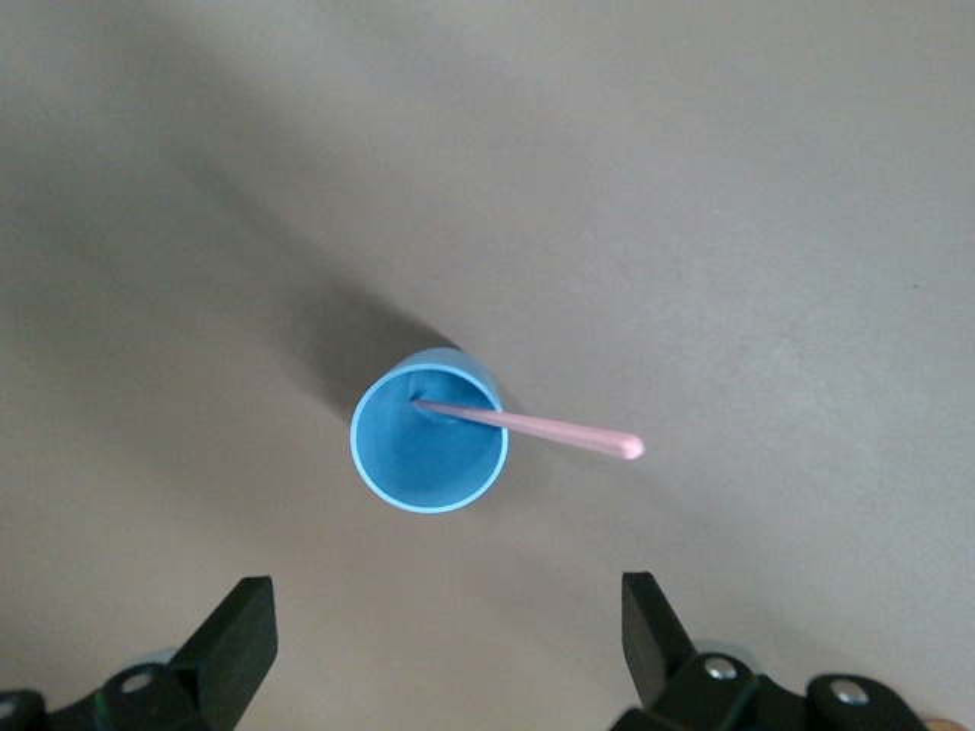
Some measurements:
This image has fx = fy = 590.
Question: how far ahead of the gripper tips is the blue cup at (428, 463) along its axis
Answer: 7.0 in.

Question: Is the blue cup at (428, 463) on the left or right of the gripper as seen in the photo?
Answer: Left.

